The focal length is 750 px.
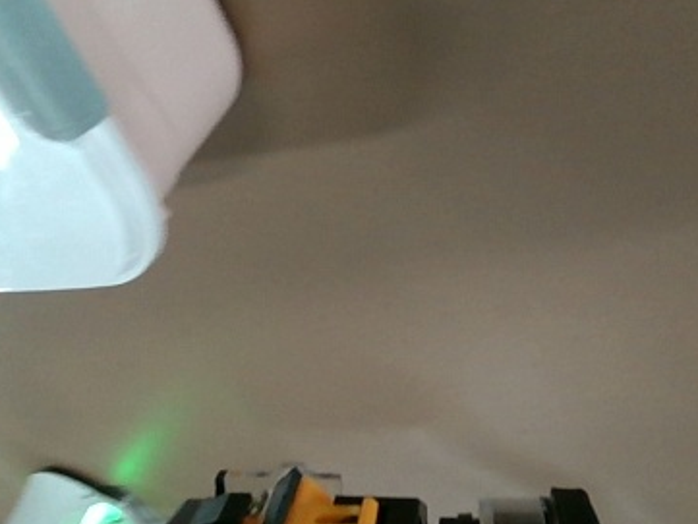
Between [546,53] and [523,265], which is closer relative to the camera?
[546,53]

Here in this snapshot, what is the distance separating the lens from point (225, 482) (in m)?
0.15

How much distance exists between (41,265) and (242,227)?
0.18 meters

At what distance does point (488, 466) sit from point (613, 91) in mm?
381

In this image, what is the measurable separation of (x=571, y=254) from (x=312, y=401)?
1.024 ft

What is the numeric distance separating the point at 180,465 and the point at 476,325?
491mm

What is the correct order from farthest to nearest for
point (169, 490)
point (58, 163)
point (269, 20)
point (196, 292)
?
1. point (169, 490)
2. point (196, 292)
3. point (269, 20)
4. point (58, 163)

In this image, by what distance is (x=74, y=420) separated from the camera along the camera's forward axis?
2.994 feet

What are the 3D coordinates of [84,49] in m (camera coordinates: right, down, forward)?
(-0.107, -0.087, 0.315)

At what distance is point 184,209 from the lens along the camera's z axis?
0.57 m

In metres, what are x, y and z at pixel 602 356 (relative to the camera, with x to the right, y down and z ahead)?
(0.173, 0.065, 0.498)

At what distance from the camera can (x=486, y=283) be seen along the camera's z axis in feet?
1.62

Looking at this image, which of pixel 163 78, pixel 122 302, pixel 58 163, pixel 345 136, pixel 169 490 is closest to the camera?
pixel 58 163

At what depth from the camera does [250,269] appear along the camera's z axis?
585 mm

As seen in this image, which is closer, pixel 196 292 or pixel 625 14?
pixel 625 14

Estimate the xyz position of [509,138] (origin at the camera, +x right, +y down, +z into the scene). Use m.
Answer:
(0.090, -0.070, 0.412)

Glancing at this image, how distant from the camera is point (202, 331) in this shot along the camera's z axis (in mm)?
671

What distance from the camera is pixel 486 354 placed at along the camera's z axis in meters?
0.54

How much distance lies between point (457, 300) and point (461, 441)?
0.557 feet

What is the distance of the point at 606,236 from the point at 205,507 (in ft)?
1.11

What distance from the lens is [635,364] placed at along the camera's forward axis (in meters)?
0.49

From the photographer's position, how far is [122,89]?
1.102 feet

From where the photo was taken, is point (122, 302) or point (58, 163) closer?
point (58, 163)
